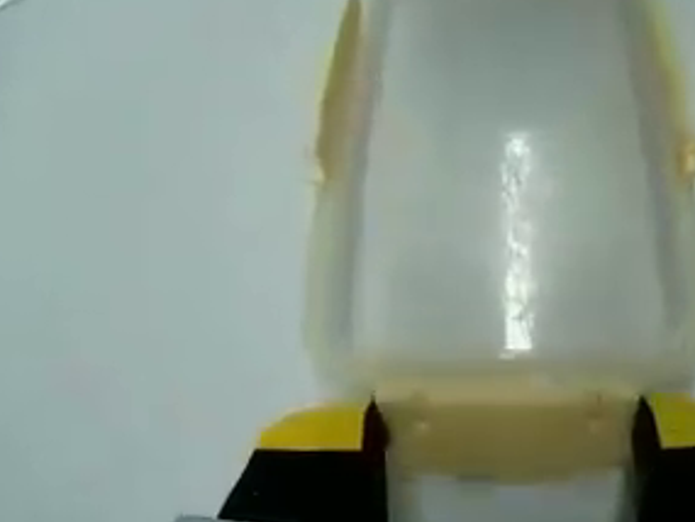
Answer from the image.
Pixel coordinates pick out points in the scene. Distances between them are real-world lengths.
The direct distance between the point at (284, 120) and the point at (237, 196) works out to 33 mm.
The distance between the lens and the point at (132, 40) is 239 mm.
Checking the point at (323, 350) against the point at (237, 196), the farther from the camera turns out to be the point at (237, 196).
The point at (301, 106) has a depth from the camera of 187 mm.
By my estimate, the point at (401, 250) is 152 mm from the camera.
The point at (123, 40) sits 243 mm from the camera.
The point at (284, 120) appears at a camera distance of 187 mm.
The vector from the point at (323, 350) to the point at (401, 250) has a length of 38 mm.
